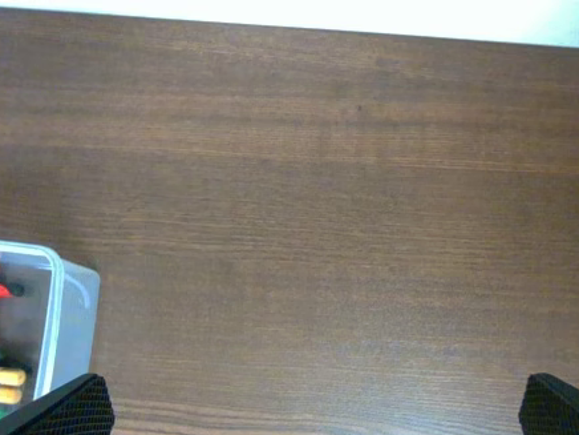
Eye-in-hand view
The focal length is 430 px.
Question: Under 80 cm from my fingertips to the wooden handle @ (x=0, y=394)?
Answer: Yes

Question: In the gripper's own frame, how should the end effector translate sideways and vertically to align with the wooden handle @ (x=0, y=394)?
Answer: Left: 26.5 cm; down: 20.0 cm

